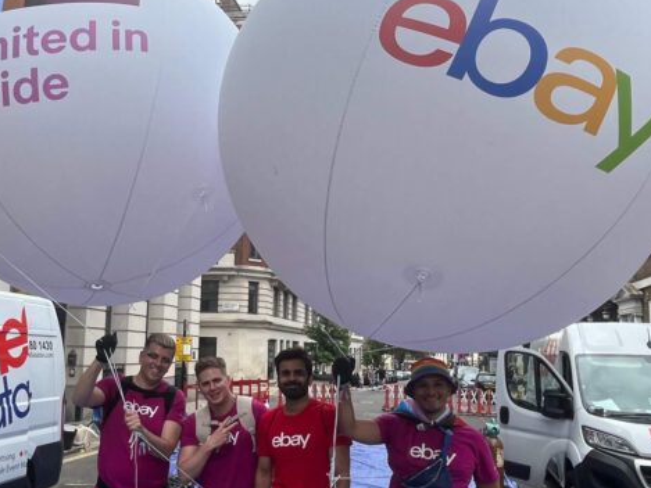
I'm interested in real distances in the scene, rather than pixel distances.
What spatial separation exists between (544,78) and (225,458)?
251cm

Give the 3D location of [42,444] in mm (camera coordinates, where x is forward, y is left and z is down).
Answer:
(6840, 3016, 2136)

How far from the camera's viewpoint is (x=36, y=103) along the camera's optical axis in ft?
9.93

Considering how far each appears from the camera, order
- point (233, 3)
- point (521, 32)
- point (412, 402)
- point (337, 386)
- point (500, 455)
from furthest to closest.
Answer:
point (233, 3) → point (500, 455) → point (412, 402) → point (337, 386) → point (521, 32)

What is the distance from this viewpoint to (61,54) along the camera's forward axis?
306 centimetres

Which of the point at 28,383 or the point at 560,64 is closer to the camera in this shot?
the point at 560,64

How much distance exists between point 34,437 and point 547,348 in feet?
22.0

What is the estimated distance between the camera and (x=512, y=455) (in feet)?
28.4

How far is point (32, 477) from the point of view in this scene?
6724mm

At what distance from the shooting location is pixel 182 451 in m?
3.57

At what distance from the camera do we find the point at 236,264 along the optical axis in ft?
139

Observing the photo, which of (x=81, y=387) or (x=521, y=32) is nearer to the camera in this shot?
(x=521, y=32)

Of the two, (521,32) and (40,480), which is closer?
(521,32)

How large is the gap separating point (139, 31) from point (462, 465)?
2.68 meters

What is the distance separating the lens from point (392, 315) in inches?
105

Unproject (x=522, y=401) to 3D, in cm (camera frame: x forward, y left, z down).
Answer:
(879, -255, 205)

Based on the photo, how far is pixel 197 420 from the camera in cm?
363

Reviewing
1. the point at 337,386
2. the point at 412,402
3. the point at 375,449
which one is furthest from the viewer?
the point at 375,449

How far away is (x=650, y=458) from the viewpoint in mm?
6531

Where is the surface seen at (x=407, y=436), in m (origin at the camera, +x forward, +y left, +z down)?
(3.38, -0.41, 0.97)

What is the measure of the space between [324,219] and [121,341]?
60.8 feet

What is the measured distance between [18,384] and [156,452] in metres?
3.58

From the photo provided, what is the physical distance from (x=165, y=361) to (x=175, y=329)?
2170 centimetres
